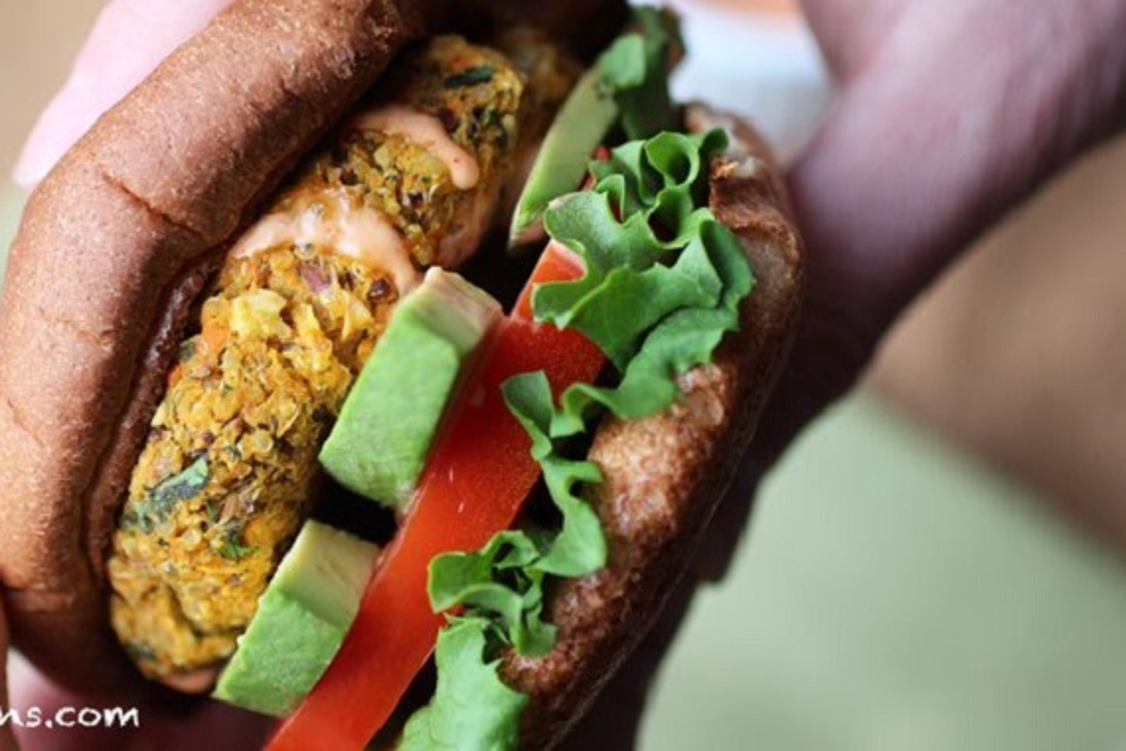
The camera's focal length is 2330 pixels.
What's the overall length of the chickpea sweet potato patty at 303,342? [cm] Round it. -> 8
